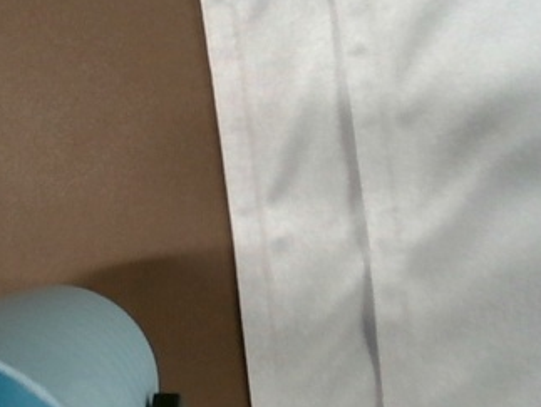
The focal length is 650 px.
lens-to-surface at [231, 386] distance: 22.0 cm
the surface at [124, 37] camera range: 20.7 cm
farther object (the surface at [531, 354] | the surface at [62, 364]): The surface at [531, 354]
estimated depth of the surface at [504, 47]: 21.5 cm
